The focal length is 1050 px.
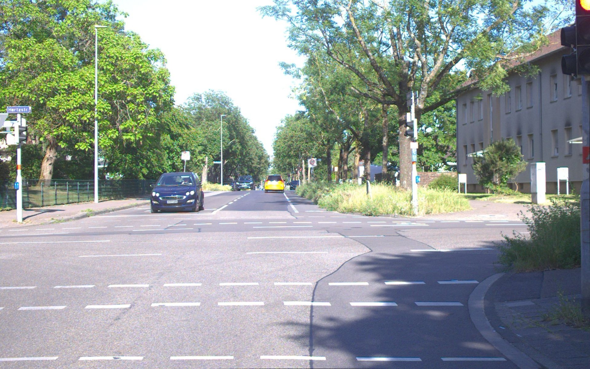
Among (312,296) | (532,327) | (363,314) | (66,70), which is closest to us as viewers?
(532,327)

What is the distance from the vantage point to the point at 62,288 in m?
13.3

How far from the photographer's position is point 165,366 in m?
7.98

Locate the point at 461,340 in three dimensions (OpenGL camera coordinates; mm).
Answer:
(1492, -1405, -9327)

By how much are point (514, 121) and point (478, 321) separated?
5249 cm

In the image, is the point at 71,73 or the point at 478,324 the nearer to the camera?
the point at 478,324

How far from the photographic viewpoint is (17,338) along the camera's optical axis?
941cm

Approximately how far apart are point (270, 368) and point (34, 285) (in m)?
6.64

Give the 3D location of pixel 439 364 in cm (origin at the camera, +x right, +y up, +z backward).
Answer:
(115, -143, -825)

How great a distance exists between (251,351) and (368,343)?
1.07m

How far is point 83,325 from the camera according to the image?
1013 centimetres

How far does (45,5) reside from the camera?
2192 inches

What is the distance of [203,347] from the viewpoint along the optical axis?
8797 mm

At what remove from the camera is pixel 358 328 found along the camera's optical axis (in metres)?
9.89

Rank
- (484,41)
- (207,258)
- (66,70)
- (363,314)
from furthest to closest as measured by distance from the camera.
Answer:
1. (66,70)
2. (484,41)
3. (207,258)
4. (363,314)

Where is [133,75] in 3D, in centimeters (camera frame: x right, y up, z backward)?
(-835, 545, -5511)

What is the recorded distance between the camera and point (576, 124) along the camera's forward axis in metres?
51.2

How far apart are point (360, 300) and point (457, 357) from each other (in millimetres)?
3441

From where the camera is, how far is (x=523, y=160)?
4638 cm

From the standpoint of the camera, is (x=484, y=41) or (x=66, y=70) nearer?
(x=484, y=41)

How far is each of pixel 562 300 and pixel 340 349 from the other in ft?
12.1

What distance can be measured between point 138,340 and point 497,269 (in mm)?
7310

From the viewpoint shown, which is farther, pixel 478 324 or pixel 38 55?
pixel 38 55
